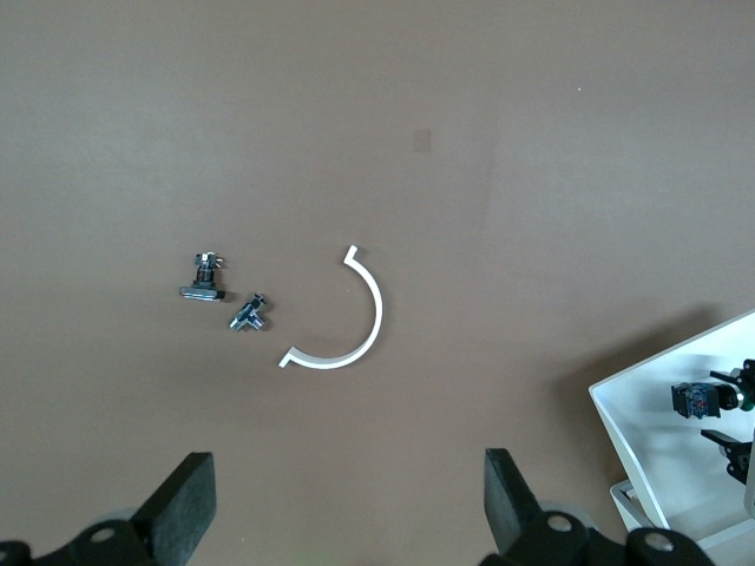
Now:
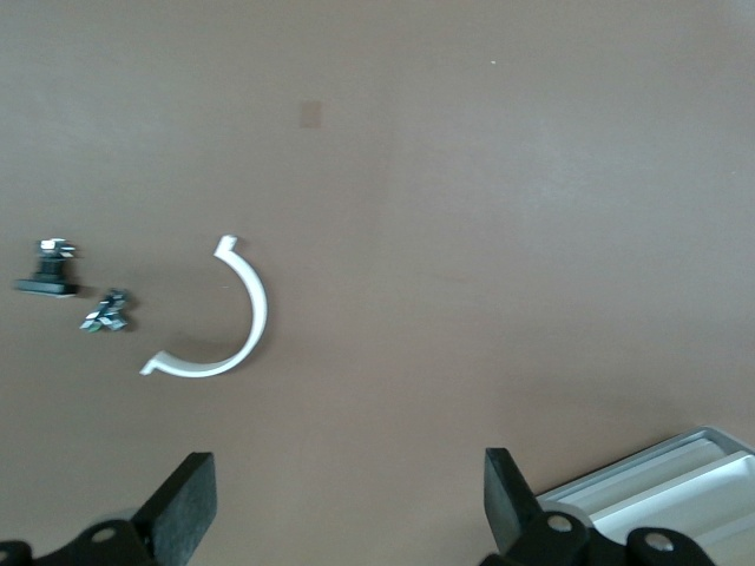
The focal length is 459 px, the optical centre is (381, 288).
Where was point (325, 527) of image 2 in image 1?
[432, 505]
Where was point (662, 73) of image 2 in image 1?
[734, 89]
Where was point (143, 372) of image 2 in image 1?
[279, 365]
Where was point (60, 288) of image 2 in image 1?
[212, 293]
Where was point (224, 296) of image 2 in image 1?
[347, 298]
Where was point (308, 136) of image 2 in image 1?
[420, 159]
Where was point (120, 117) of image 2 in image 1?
[264, 150]
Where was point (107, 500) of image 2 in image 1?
[244, 479]
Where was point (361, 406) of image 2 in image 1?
[466, 394]
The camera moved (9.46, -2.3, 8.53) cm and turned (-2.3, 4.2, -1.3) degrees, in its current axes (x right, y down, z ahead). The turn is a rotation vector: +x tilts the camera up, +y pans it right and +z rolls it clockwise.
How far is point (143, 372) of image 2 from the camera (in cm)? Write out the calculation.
Match in image 1: (279, 365)
Lens distortion: small
Corrected for the turn = (279, 365) rotated by (2.3, -4.2, 1.3) degrees = (242, 345)
Disparity in x = 242 - 143 = 99 px
Pixels from centre = 242 - 381 = -139 px
Depth = (focal length · move right - pixels from centre · move ahead) / disparity = (459 · 9.46 - (-139) · 8.53) / 99 = (4342.14 - (-1185.67)) / 99 = 5527.81 / 99 = 55.8 cm
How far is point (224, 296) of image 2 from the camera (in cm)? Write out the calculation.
Match in image 1: (347, 298)
Lens distortion: small
Corrected for the turn = (347, 298) rotated by (2.3, -4.2, 1.3) degrees = (313, 278)
Disparity in x = 313 - 224 = 89 px
Pixels from centre = 313 - 381 = -68 px
Depth = (focal length · move right - pixels from centre · move ahead) / disparity = (459 · 9.46 - (-68) · 8.53) / 89 = (4342.14 - (-580.04)) / 89 = 4922.18 / 89 = 55.3 cm
